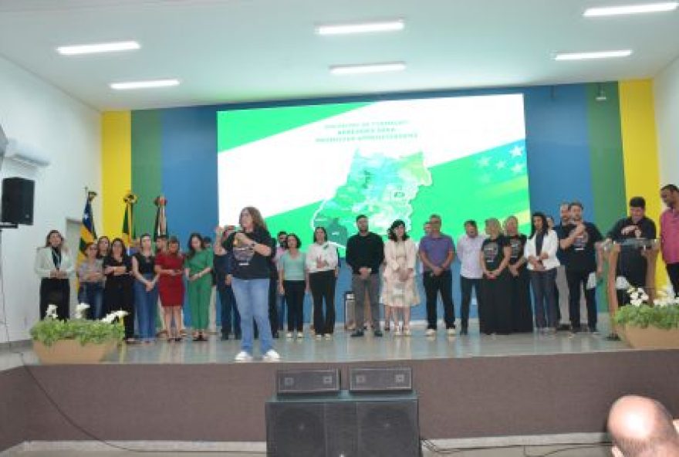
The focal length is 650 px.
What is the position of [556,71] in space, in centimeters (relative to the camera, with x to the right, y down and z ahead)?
(291, -210, 868)

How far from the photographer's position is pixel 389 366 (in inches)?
160

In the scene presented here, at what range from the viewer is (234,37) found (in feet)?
23.5

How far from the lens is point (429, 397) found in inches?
161

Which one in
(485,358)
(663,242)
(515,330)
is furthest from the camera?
(515,330)

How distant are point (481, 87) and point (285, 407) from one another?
23.8 feet

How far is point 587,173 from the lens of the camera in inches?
361

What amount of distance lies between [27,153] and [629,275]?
258 inches

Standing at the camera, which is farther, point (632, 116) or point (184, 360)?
point (632, 116)

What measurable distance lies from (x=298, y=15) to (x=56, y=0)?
89.8 inches

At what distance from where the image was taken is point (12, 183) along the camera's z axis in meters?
5.68

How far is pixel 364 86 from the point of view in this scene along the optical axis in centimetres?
906

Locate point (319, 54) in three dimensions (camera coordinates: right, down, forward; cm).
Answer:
(-25, -209, 777)

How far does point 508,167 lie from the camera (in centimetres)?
889

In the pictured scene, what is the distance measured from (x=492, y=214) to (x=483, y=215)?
0.12 m

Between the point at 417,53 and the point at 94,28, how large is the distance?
3666mm

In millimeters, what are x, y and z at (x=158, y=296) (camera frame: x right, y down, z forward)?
(-2077, 775, 7441)

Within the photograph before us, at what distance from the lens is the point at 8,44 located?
7121 millimetres

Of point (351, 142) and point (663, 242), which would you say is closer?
point (663, 242)

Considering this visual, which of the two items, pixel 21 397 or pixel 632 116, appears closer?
pixel 21 397

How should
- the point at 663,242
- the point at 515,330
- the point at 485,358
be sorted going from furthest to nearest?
the point at 515,330
the point at 663,242
the point at 485,358

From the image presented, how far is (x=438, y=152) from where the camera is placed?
9.02 metres

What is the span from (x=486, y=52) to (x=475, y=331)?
3.37m
